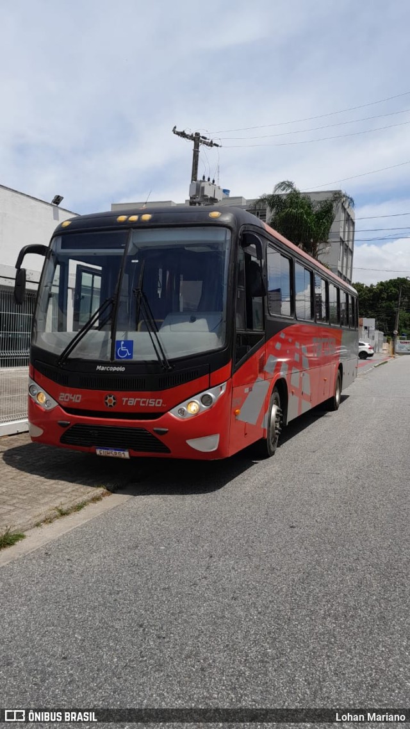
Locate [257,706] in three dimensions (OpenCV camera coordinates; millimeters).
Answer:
(230, 1505, 2637)

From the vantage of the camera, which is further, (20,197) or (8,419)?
(20,197)

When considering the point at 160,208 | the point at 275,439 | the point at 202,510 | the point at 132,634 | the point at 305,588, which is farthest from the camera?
the point at 275,439

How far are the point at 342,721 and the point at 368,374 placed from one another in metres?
26.9

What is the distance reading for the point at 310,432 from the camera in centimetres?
1038

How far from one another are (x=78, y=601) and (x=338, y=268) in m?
56.5

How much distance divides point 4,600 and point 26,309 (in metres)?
15.5

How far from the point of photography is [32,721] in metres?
2.54

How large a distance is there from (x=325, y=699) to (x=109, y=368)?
4003 millimetres

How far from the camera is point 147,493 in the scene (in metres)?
6.13

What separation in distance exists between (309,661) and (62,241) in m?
5.28

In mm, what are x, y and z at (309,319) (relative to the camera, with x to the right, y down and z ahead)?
(1739, -744, 10008)

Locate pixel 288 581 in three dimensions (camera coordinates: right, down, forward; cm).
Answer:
(55, 143, 393)

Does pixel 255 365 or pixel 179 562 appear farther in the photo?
pixel 255 365

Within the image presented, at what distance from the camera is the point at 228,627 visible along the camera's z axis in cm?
332

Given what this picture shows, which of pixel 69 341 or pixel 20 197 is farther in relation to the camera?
pixel 20 197

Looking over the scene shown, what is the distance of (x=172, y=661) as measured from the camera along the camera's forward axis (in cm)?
297

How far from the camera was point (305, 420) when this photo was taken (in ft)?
39.1

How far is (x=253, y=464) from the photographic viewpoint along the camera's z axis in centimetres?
760

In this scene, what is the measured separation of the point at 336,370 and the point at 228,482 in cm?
682

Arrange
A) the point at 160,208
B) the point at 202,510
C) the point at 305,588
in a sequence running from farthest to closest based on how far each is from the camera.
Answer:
the point at 160,208 > the point at 202,510 > the point at 305,588

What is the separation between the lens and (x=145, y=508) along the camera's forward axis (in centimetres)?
557

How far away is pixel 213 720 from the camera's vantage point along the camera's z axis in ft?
8.34
